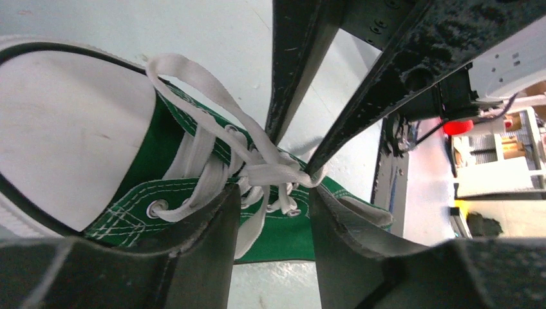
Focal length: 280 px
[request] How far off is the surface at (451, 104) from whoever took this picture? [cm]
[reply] 44.9 centimeters
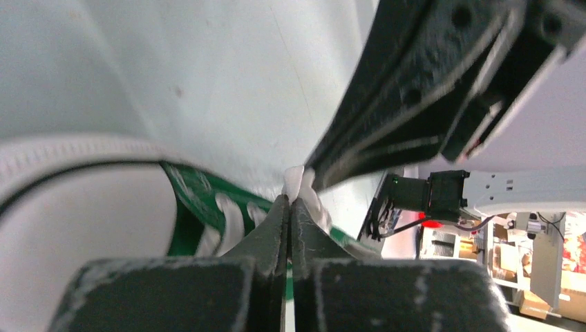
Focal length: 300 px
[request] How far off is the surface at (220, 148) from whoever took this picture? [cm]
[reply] 19.1 centimeters
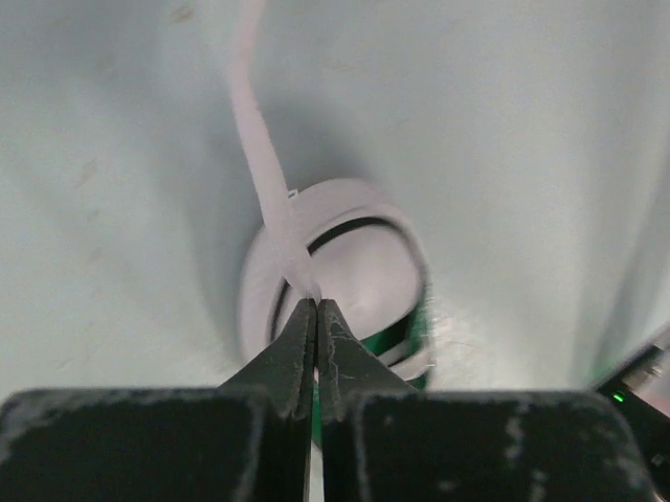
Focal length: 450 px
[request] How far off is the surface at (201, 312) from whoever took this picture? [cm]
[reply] 19.0 centimeters
